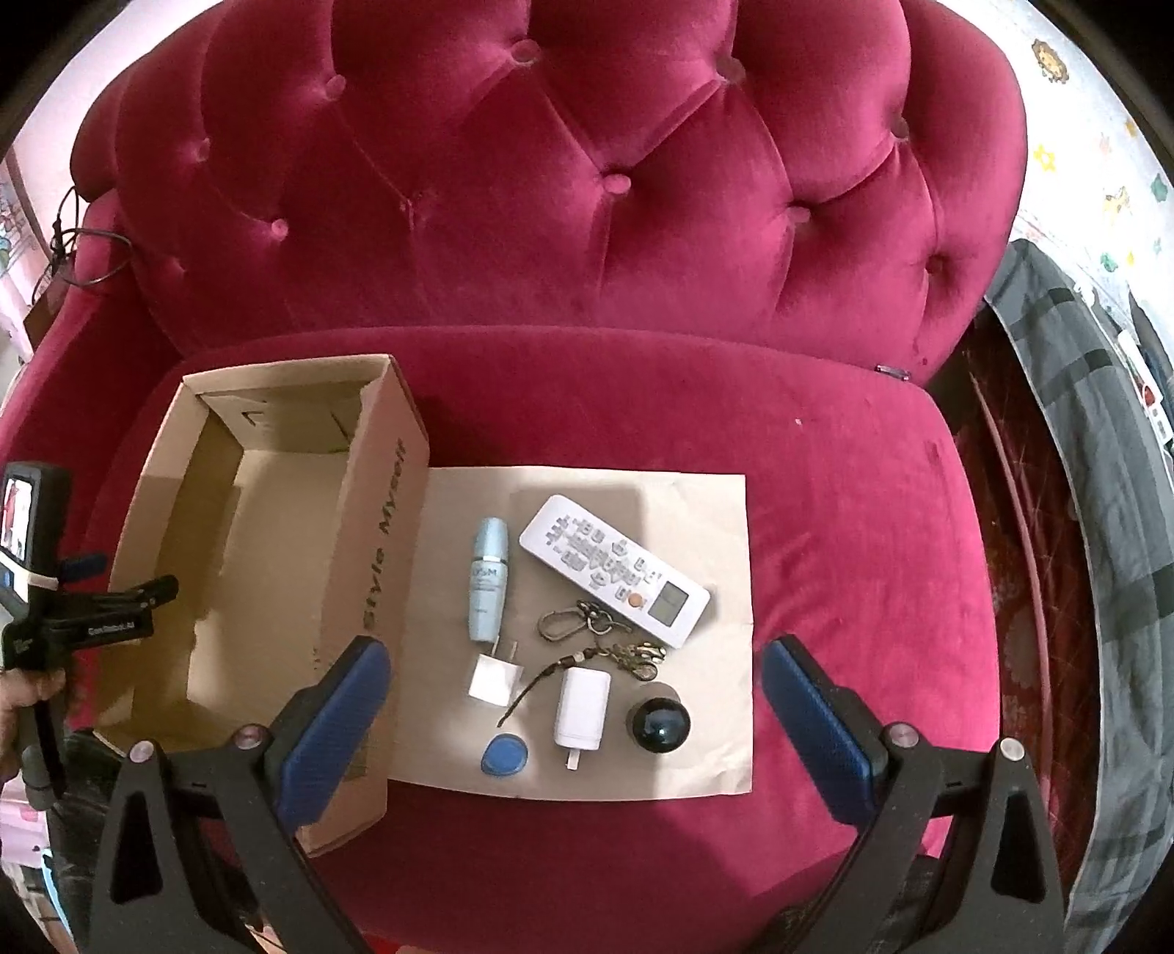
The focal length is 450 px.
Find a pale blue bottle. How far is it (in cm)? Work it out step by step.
Pixel: (487, 579)
Endpoints: (484, 643), (492, 516)
Size in the image = sqrt((492 - 484)**2 + (643 - 516)**2) = 127 px
Physical size ~ 8.6 cm
Depth = focal length * physical size / size in the image = 450 * 8.6 / 127 = 30.5 cm
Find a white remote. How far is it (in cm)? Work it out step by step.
Pixel: (616, 569)
Endpoints: (534, 516), (695, 624)
Size in the image = sqrt((695 - 534)**2 + (624 - 516)**2) = 194 px
Physical size ~ 13.1 cm
Depth = focal length * physical size / size in the image = 450 * 13.1 / 194 = 30.4 cm
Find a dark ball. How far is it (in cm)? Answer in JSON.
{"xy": [660, 722], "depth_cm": 24.5}
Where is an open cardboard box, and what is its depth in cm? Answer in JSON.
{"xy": [382, 514], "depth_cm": 25.9}
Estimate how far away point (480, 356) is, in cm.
40.6
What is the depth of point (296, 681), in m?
0.268
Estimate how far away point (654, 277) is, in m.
0.381
